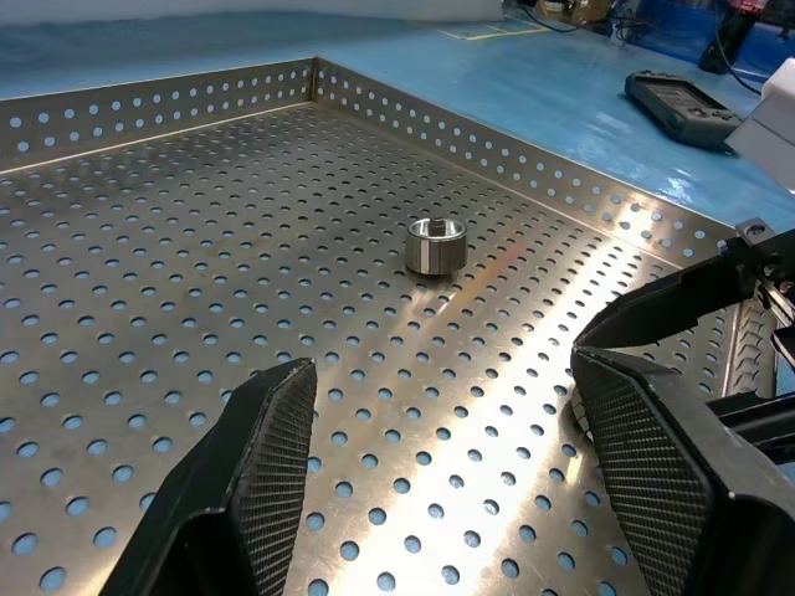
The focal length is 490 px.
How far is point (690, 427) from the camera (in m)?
0.068
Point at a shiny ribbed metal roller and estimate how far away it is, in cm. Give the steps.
Pixel: (437, 239)
Endpoints: (406, 246), (466, 246)
Size in pixels = 466 - 406 = 60 px
Real size: about 3.3 cm
Distance = focal length * real size / size in pixels = 490 * 3.3 / 60 = 26.9 cm
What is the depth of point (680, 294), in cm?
20.0
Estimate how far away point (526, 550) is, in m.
0.165
